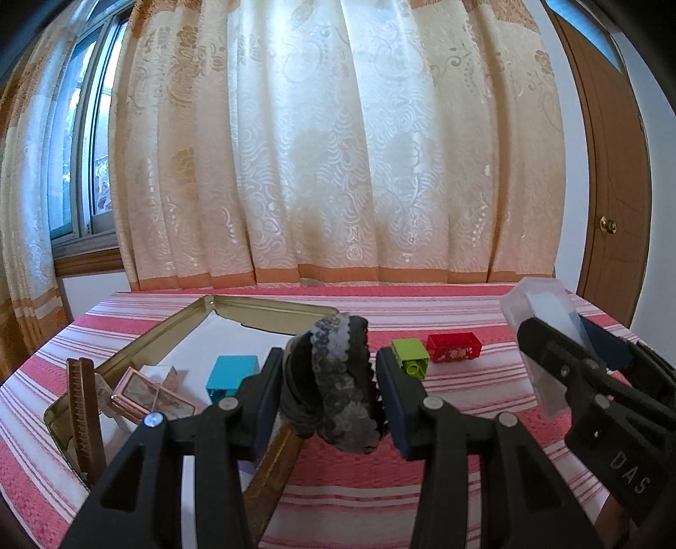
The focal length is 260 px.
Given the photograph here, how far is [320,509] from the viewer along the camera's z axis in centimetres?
12.3

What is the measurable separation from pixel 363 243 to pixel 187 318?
12.95 inches

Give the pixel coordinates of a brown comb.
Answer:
(85, 417)

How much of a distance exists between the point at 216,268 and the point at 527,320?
50.9 centimetres

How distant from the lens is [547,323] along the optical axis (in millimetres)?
96

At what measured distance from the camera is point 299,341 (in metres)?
0.12

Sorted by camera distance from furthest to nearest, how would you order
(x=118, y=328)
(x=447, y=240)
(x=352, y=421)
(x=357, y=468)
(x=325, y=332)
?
(x=447, y=240) → (x=118, y=328) → (x=357, y=468) → (x=325, y=332) → (x=352, y=421)

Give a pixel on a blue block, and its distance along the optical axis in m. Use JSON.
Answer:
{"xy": [232, 378], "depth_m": 0.157}

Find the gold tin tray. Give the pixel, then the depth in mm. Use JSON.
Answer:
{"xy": [142, 341], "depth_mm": 227}

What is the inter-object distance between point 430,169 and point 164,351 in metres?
0.51

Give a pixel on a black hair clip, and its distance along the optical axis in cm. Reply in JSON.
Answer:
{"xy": [333, 380], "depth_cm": 10.8}

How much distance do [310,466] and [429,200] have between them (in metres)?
0.46

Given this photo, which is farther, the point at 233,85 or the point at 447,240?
the point at 447,240

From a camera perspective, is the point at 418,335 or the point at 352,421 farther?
the point at 418,335

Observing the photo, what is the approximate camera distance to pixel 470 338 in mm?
277

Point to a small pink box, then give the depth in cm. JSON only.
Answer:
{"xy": [148, 395], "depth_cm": 15.1}

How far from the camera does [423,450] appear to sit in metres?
0.07

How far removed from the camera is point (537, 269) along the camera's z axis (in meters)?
0.51

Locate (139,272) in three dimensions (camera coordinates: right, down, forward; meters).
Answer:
(-0.449, -0.040, 0.483)

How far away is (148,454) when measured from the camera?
4.8 cm

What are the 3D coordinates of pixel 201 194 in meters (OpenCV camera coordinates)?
(-0.243, -0.179, 0.419)

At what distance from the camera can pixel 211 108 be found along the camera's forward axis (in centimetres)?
35.1

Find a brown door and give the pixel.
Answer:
(612, 178)
